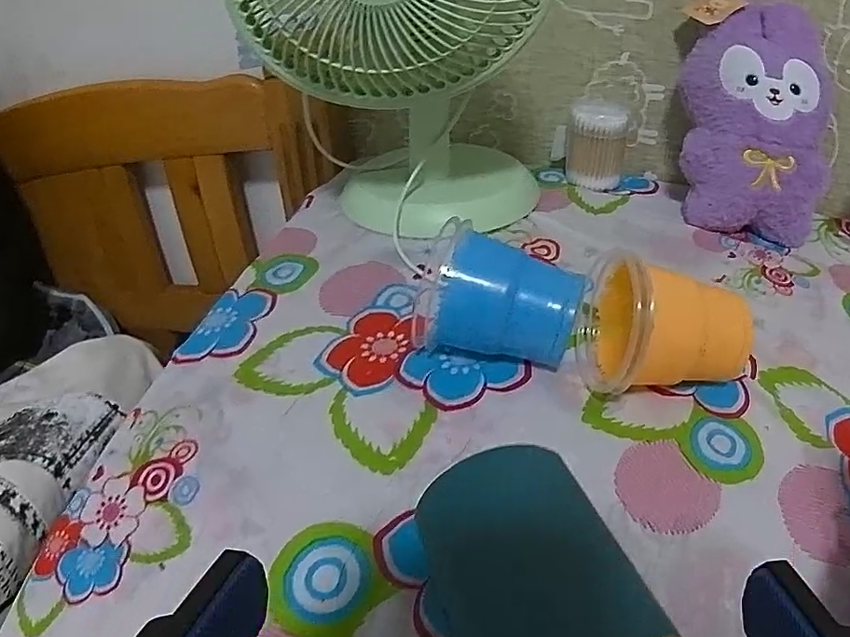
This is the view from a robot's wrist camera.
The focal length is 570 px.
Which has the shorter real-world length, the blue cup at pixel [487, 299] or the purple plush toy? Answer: The blue cup
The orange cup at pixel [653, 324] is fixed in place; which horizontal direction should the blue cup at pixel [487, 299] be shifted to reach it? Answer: Right
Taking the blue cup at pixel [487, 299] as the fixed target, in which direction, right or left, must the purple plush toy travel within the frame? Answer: Left
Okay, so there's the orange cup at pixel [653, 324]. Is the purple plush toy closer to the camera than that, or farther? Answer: Farther
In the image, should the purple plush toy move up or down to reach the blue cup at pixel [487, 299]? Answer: Down
